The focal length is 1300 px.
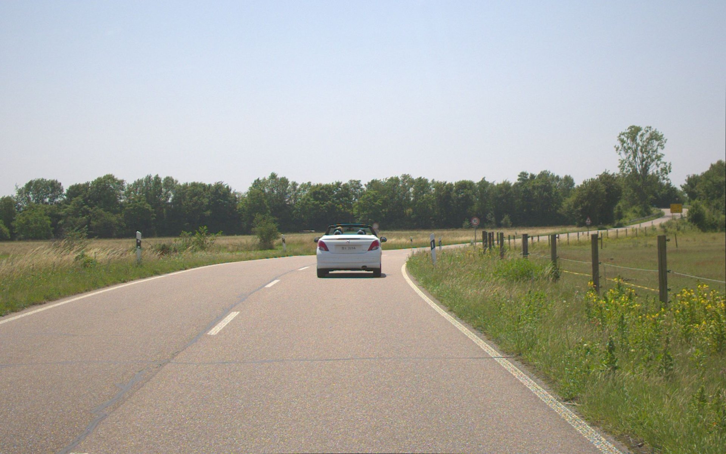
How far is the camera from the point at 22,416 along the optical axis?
9652mm

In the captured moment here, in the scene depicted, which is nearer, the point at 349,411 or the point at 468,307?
the point at 349,411

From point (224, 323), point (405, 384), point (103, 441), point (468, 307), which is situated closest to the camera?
point (103, 441)

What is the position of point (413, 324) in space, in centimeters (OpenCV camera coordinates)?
(73, 142, 1809)

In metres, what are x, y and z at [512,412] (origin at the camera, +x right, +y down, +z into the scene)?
(1.18, 1.45, 10.00)

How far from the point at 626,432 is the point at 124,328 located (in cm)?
973

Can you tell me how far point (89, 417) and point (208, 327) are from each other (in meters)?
7.76

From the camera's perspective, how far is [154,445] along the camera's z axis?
28.0 ft

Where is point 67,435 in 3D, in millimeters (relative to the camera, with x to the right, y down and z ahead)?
(-2003, 1445, 8860)

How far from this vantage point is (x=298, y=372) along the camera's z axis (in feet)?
40.6

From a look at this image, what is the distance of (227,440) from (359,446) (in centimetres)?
89

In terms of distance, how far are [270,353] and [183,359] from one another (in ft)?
3.31

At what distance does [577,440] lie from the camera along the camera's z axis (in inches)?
343

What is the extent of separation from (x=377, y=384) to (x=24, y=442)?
3819 mm

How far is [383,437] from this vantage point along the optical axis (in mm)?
8723

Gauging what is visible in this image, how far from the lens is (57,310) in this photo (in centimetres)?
2085

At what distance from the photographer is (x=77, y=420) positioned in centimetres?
955

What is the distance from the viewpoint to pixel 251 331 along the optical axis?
1675 cm

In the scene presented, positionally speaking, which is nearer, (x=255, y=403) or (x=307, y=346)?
(x=255, y=403)

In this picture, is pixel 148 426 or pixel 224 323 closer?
pixel 148 426

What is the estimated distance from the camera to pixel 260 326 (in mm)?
17463

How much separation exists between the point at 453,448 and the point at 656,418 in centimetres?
139

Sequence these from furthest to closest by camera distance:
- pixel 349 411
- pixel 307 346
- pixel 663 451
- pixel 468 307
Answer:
pixel 468 307
pixel 307 346
pixel 349 411
pixel 663 451
